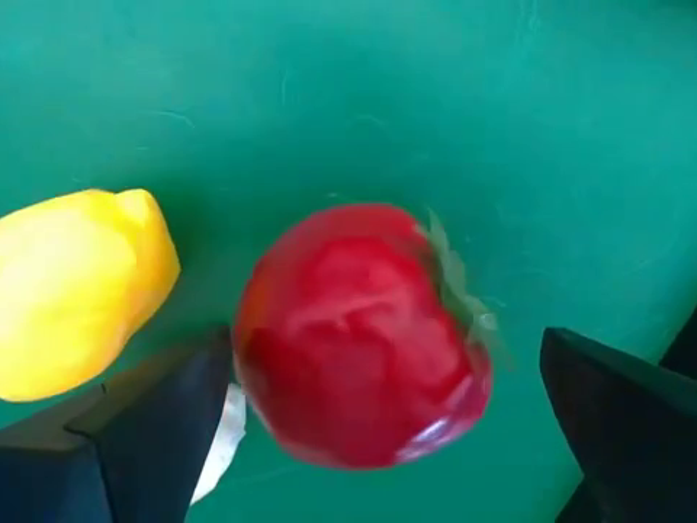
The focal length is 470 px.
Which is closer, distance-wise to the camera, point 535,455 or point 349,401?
point 349,401

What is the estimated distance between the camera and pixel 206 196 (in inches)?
5.83

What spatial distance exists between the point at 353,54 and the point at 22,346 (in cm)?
11.6

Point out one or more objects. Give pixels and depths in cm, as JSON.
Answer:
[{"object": "round red toy fruit", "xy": [360, 337], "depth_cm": 10.1}]

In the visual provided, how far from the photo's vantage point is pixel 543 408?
0.583ft

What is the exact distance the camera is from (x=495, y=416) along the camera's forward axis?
178mm

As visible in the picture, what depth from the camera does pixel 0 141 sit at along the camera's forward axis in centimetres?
14.1

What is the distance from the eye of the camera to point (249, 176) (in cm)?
14.6

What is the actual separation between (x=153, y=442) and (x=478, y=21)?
132 millimetres

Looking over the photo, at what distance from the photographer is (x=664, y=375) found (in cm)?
8.2

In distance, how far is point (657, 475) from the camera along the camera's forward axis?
0.240ft

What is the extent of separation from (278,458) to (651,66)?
7.20 inches

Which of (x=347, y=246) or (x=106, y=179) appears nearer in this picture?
(x=347, y=246)

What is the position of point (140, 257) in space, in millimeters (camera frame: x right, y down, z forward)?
(-53, -1, 119)

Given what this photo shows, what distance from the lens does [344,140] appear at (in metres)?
0.14

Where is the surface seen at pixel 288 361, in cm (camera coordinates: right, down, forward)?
(-1.3, 2.2, 10.6)

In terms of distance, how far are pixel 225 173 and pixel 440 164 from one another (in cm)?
6.7
